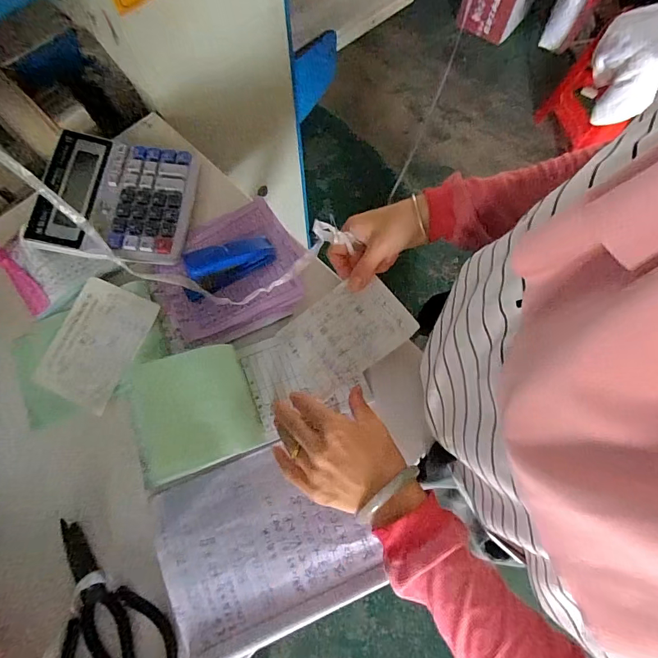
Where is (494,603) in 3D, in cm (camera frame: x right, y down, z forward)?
(11.4, 18.9, 27.5)

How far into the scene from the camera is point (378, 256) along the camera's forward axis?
42.3cm

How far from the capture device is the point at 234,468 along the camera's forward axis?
1.321 feet

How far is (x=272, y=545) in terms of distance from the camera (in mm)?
379

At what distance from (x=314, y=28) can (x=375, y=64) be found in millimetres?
831

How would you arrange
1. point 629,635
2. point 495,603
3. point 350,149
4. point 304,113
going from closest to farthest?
point 629,635
point 495,603
point 304,113
point 350,149

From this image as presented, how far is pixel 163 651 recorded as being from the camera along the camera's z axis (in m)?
0.355

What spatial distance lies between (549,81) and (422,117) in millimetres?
527

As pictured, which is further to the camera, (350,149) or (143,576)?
(350,149)

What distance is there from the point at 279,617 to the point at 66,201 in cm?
48.5

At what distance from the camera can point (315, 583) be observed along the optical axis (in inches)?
14.69

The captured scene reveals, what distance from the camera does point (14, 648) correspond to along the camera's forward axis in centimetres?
35.0

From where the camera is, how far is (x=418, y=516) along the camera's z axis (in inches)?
12.00

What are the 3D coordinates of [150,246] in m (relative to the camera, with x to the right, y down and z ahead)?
(-0.202, -0.094, 0.453)

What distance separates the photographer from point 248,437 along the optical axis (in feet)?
1.240

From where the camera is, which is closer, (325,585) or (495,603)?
(495,603)

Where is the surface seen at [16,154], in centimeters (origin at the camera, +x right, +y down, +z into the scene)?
(-39.1, -21.8, 50.0)

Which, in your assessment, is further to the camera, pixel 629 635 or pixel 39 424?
pixel 39 424

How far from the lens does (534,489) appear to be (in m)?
0.184

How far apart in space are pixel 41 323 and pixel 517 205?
0.525m

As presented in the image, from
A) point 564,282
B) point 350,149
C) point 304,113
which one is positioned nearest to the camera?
point 564,282

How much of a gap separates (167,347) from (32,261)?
0.633 ft

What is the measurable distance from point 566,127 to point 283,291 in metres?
1.757
